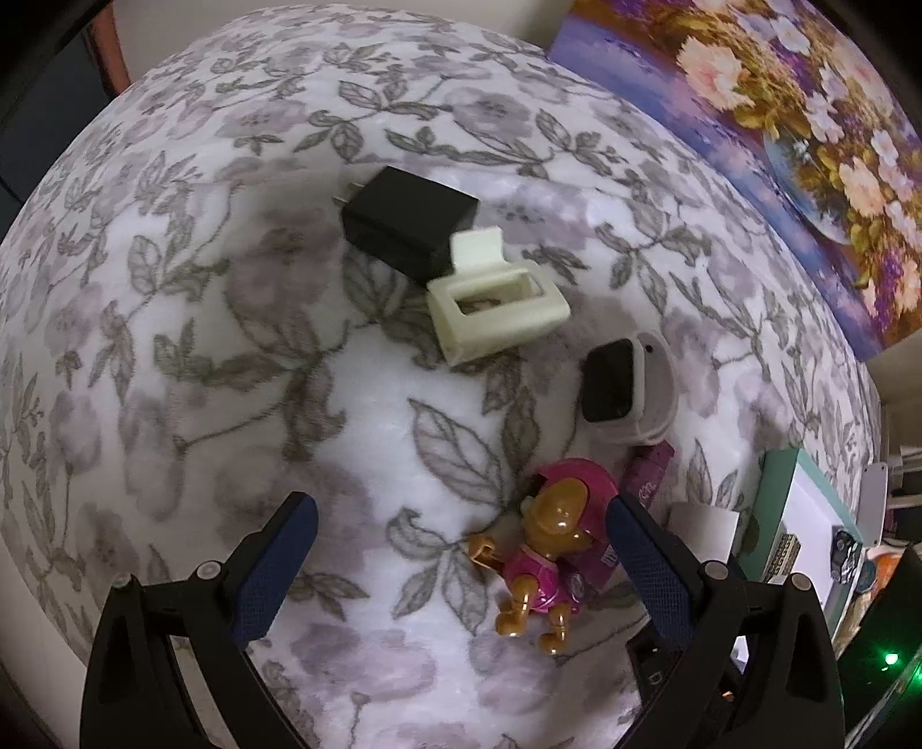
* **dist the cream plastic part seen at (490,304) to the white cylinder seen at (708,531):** 156 millimetres
